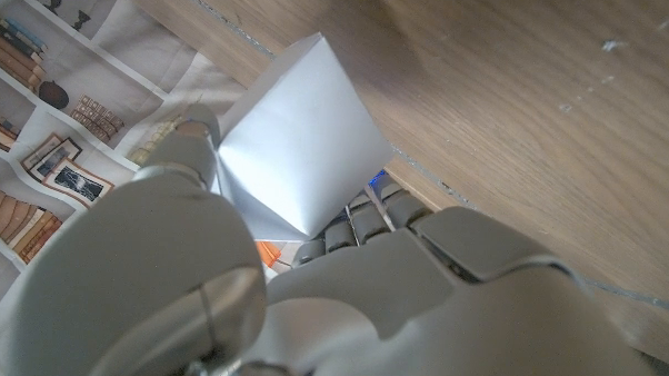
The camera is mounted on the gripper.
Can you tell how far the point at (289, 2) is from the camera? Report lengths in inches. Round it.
Estimated at 8 in.

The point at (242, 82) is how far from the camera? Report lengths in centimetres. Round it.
I'd say 55 cm.

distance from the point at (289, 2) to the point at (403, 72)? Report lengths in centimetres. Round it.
Around 11 cm, point to point.

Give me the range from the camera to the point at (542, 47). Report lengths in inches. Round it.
About 4 in.

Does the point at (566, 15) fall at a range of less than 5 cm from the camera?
No

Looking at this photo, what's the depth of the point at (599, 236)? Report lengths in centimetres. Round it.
Roughly 21 cm.

